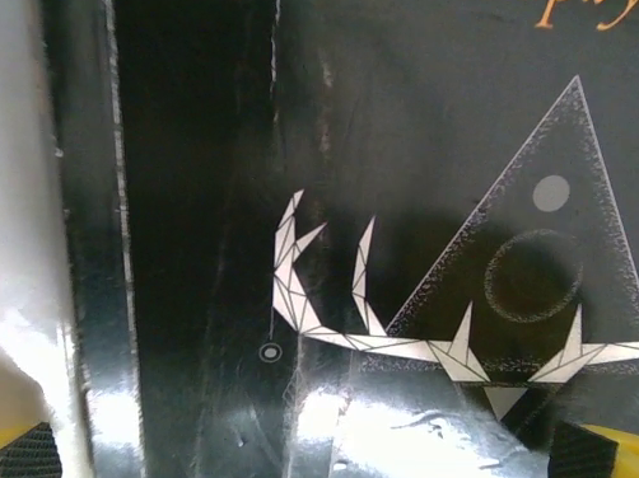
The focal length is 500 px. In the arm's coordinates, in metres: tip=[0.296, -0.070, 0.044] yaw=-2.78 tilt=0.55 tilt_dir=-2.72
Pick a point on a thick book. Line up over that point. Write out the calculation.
Thick book: pixel (399, 202)
Going straight down, the gripper lands at: (277, 421)
Gap right in the image ≈ 0.022 m
Gap up in the image ≈ 0.044 m
Image right, in the arm's axes = (cos(yaw), sin(yaw)) = (cos(-2.78), sin(-2.78)) = (-0.935, -0.354)
Image up, in the arm's axes = (-sin(yaw), cos(yaw)) = (0.354, -0.935)
Move = gap right * image right + gap up * image up = 0.022 * (-0.935, -0.354) + 0.044 * (0.354, -0.935) = (-0.005, -0.049) m
Target = tip + move = (0.296, -0.070) + (-0.005, -0.049) = (0.291, -0.119) m
Length of the move = sqrt((-0.005)^2 + (-0.049)^2) = 0.049 m
Lined up already (within 0.02 m)? 0.049 >= 0.02, so no
